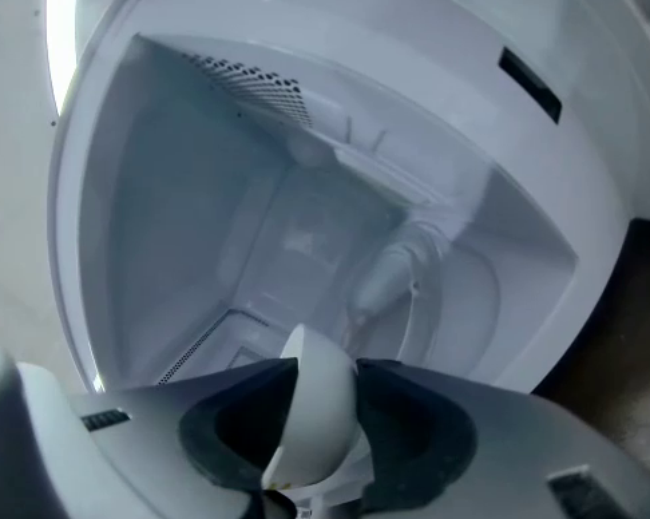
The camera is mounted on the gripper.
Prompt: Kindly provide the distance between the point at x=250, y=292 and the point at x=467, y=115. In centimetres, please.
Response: 36.4 cm

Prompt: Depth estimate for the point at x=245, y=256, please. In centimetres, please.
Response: 31.0 cm

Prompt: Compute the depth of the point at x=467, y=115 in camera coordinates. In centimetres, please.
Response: 3.5 cm

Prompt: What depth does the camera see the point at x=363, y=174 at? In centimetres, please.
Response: 11.9 cm

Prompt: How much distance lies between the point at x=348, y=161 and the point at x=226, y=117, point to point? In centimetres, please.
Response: 8.3 cm

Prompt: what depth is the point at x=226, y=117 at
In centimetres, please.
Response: 10.5 cm

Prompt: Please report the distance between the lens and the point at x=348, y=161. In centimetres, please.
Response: 10.9 cm

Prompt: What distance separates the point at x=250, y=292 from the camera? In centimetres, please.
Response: 34.6 cm

